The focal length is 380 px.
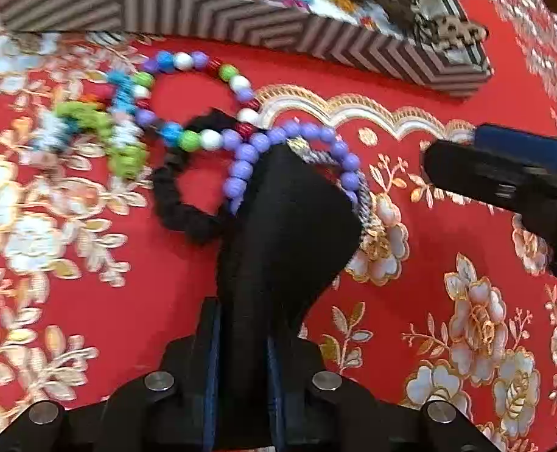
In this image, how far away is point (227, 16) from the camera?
180mm

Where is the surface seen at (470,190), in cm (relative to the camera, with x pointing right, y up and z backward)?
(7.2, 1.3, -12.6)

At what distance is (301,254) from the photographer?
0.128 m

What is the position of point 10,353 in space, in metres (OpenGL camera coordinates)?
(-0.112, -0.055, -0.123)

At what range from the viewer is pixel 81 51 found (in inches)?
6.84

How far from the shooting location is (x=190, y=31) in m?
0.188

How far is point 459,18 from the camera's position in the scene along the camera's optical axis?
20.6 cm

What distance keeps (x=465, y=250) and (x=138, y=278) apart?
184mm

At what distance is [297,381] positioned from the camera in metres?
0.084

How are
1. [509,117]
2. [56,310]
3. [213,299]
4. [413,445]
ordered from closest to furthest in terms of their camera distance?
[413,445]
[213,299]
[56,310]
[509,117]

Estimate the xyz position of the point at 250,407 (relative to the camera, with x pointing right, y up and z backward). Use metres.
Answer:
(-0.007, -0.052, -0.099)

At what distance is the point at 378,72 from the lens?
0.754ft

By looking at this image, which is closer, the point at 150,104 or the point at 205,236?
the point at 205,236

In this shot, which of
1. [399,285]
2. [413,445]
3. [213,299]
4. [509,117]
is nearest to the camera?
[413,445]

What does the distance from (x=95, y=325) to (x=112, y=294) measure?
0.051 feet

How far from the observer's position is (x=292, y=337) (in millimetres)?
100

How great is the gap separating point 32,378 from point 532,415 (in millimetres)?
298

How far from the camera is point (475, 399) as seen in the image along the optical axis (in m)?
0.183

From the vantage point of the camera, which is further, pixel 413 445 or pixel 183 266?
pixel 183 266

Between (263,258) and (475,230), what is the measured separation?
0.165m

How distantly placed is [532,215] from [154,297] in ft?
0.477

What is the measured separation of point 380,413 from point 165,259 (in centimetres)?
11.5

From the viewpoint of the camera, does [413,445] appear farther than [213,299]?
No
